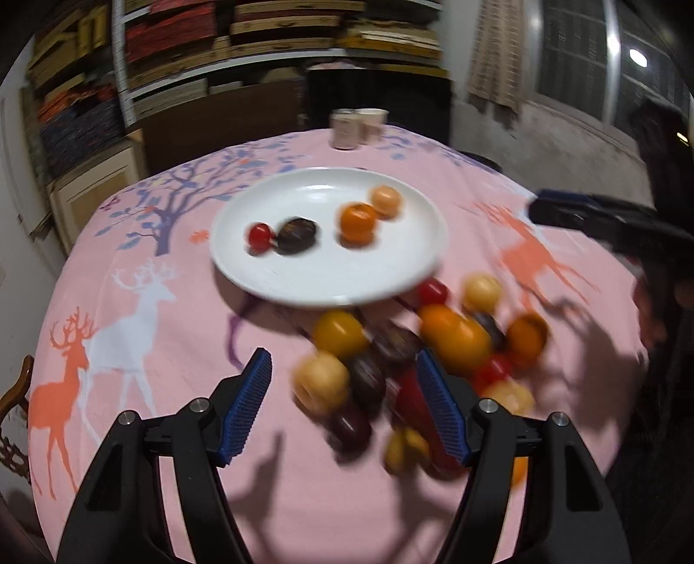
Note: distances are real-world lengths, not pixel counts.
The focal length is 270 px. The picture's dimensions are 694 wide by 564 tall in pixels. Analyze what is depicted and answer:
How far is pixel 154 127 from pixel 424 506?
1.530m

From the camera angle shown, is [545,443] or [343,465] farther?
[343,465]

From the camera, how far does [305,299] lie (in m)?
0.196

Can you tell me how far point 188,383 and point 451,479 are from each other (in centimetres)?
20.6

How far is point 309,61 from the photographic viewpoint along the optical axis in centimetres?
108.7

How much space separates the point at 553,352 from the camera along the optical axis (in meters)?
0.187

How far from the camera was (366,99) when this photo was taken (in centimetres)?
121.1

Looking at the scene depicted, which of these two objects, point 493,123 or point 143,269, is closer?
point 143,269

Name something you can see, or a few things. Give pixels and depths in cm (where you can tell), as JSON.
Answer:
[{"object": "wooden chair", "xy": [12, 390]}, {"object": "white plate", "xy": [326, 268], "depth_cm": 26.2}, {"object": "dark fruit", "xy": [296, 235], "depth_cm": 26.6}, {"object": "pale yellow fruit", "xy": [386, 199], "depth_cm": 31.2}, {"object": "red tomato", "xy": [260, 235], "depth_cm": 26.3}]

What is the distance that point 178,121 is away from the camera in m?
0.931

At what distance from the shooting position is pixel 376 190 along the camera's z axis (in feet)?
1.045

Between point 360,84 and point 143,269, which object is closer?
point 143,269

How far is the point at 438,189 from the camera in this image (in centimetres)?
40.7

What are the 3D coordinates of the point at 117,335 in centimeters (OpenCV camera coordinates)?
(-23.4, 5.3, 19.3)

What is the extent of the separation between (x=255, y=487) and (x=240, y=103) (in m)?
1.447

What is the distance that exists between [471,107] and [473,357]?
73.78 inches

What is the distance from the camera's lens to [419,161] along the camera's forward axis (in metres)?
0.495

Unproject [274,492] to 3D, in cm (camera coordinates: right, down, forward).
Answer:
(-4.5, 13.2, 12.5)
